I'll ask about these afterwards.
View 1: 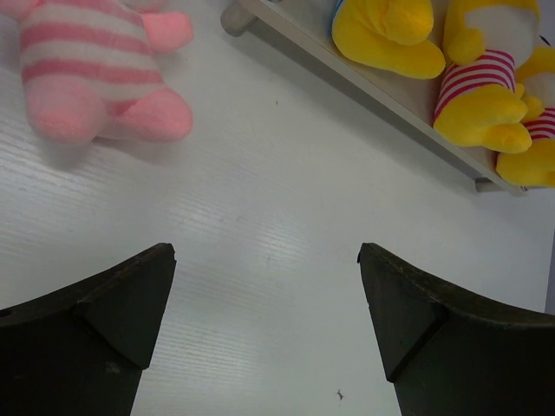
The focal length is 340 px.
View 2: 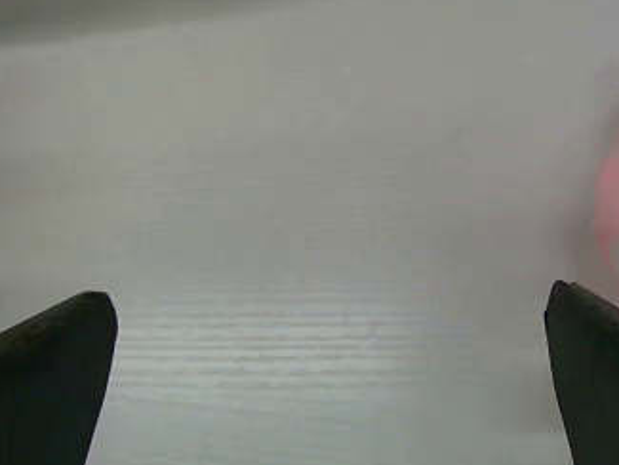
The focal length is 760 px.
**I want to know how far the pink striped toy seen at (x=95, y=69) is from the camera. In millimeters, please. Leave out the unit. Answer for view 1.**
191

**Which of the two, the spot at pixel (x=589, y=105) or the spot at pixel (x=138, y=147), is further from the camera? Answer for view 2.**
spot at pixel (x=138, y=147)

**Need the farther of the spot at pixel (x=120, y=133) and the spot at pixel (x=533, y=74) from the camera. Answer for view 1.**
spot at pixel (x=533, y=74)

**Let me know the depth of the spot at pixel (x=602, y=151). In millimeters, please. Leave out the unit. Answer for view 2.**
311

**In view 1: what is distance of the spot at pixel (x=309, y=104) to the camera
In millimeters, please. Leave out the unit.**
358

